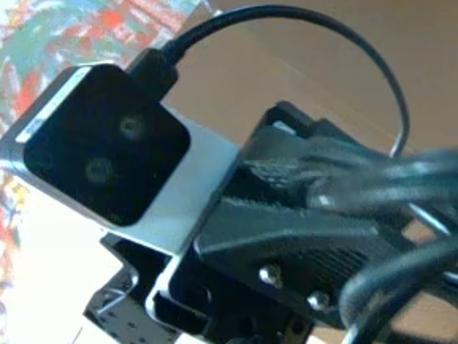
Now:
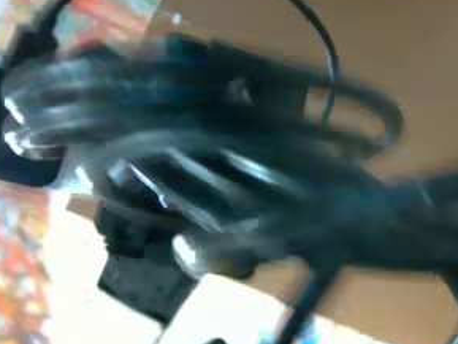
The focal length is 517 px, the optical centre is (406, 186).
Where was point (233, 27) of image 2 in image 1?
[272, 32]
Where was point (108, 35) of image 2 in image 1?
[130, 15]
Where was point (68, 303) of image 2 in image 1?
[35, 274]
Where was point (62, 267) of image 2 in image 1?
[36, 236]
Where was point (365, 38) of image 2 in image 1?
[397, 66]
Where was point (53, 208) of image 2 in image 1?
hidden
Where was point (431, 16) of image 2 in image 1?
out of view
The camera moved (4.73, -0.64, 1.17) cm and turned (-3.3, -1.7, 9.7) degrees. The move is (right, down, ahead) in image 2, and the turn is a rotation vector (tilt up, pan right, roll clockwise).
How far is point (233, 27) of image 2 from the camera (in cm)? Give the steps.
Match in image 1: (272, 32)
Lens distortion: small
Corrected for the turn = (272, 32) rotated by (3.3, 1.7, -9.7) degrees = (259, 24)
Shift in x = 259 - 233 = 26 px
Pixels from centre = 259 - 406 = -147 px
Depth = (focal length * move right - pixels from centre * move ahead) / shift = (517 * 4.73 - (-147) * 1.17) / 26 = (2445.41 - (-171.99)) / 26 = 2617.4 / 26 = 100.7 cm
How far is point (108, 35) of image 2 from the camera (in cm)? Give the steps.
Match in image 1: (130, 15)
Lens distortion: small
Corrected for the turn = (130, 15) rotated by (3.3, 1.7, -9.7) degrees = (117, 33)
Shift in x = 117 - 108 = 9 px, too small to triangulate
Depth: about 276.3 cm
